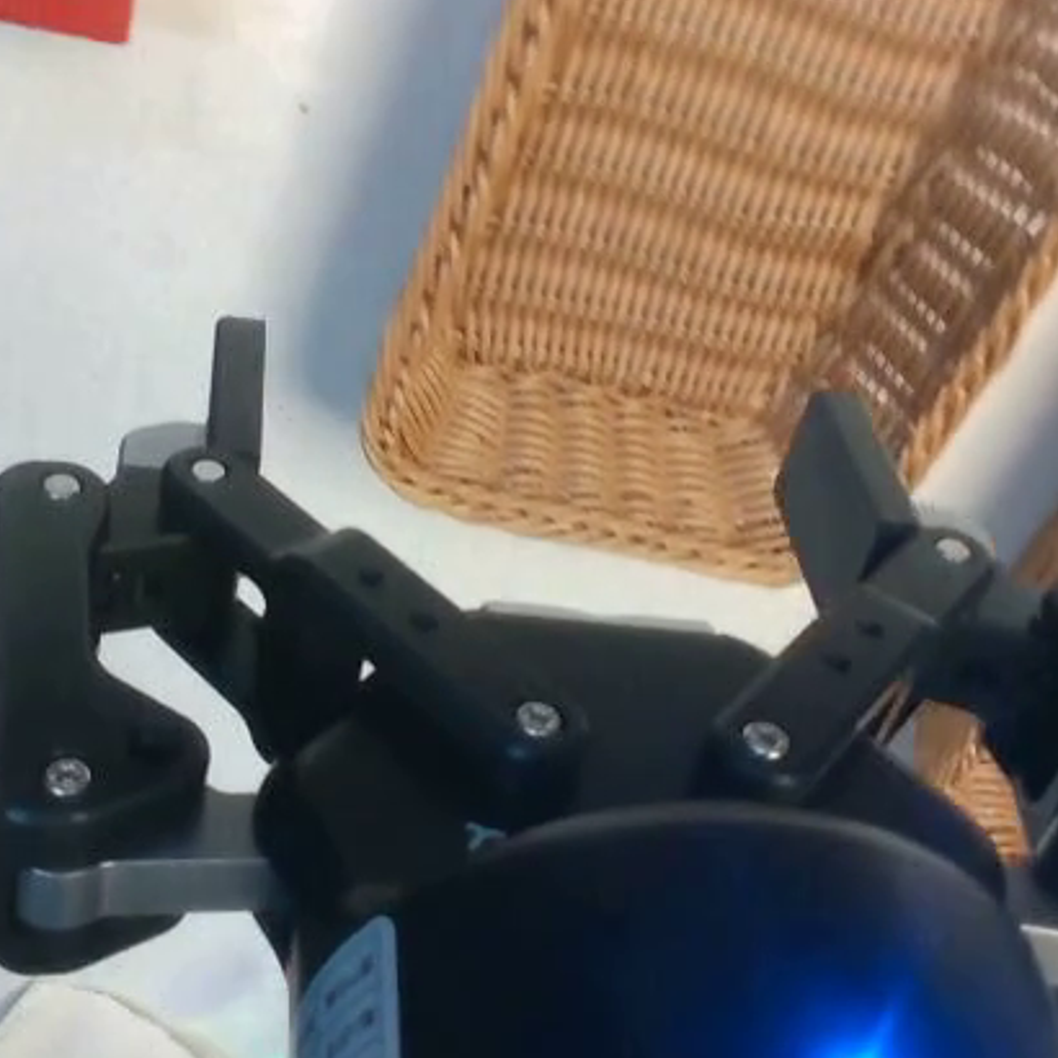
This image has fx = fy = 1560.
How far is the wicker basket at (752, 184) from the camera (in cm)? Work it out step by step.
Physical size ≈ 19.4 cm
Edges: (454, 162), (1042, 288)
Size in the image = √((1042 − 454)² + (288 − 162)²) = 601 px
Depth = focal length × physical size ÷ size in the image = 1560 × 19.4 ÷ 601 = 50.4 cm
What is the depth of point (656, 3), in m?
0.490
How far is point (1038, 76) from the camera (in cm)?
49.0
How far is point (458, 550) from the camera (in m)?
0.644
